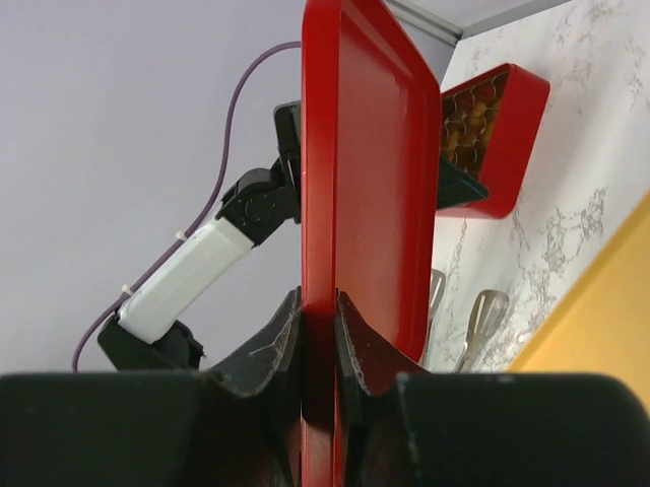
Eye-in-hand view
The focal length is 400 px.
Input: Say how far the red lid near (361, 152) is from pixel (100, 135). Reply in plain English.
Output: The segment joining the red lid near (361, 152) and pixel (100, 135) has a length of 27.7 inches.
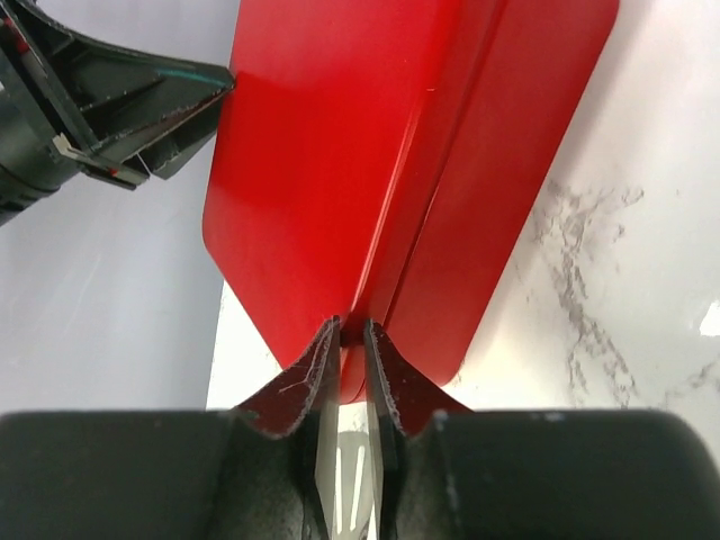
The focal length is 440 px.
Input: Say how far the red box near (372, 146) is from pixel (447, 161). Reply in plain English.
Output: The segment joining the red box near (372, 146) and pixel (447, 161) has a length of 0.9 inches.
